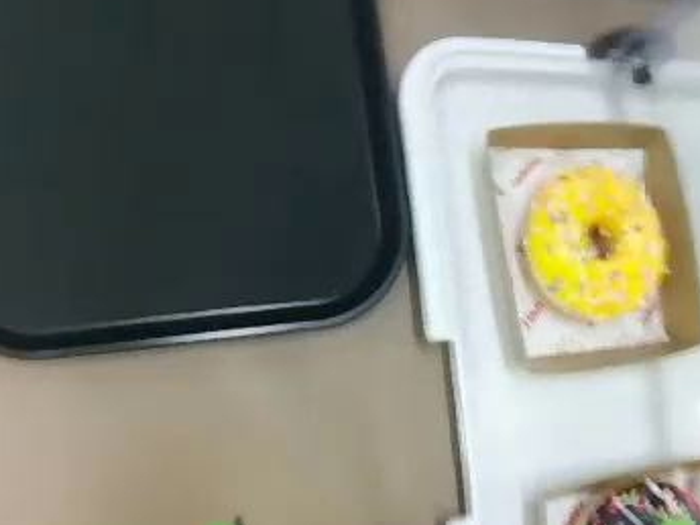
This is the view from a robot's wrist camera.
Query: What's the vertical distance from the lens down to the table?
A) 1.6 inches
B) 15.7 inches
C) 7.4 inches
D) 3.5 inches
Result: B
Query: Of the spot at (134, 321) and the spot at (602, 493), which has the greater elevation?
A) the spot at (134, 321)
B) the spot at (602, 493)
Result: B
